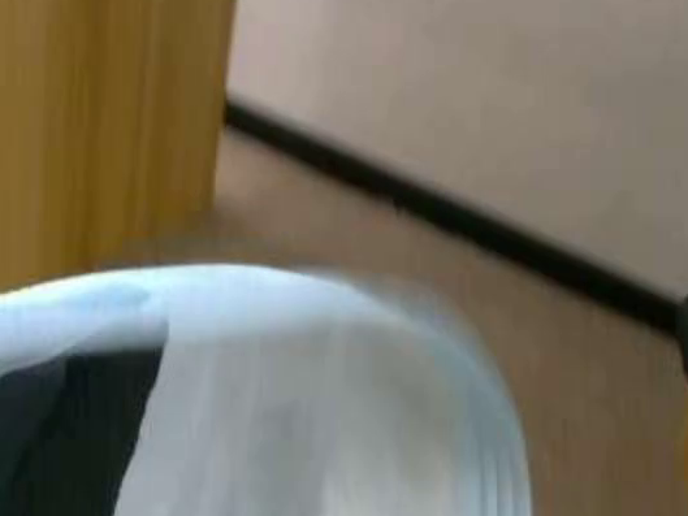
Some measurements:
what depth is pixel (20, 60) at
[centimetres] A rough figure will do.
Around 57 cm.

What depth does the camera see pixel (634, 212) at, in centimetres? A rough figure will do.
Around 98 cm.

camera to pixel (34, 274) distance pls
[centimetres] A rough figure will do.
Around 64 cm.

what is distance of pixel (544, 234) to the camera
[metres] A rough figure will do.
Around 1.04 m.

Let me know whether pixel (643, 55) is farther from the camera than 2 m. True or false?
False.

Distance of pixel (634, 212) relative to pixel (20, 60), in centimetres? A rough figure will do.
Around 85 cm.

